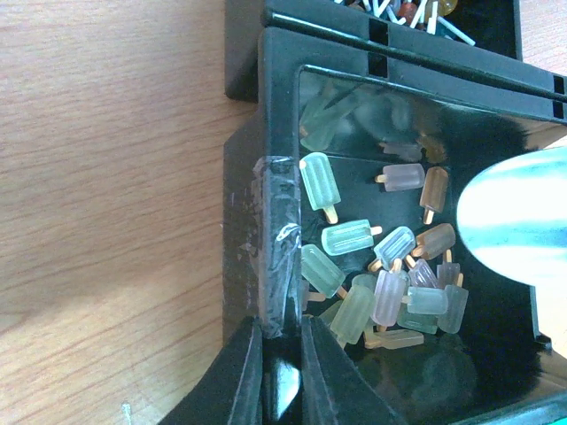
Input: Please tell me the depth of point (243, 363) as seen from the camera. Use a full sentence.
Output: Seen from the camera, point (243, 363) lies at a depth of 6.6 cm.
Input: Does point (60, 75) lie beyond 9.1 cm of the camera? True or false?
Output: True.
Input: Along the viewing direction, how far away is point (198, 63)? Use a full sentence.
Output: Seen from the camera, point (198, 63) lies at a depth of 15.8 cm.
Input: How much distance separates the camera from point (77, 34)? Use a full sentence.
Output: Seen from the camera, point (77, 34) lies at a depth of 13.9 cm.
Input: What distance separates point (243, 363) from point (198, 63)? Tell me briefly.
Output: Straight-line distance, point (243, 363) to point (198, 63): 13.8 cm.
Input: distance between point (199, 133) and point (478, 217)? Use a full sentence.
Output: Point (199, 133) and point (478, 217) sit about 12.5 cm from each other.
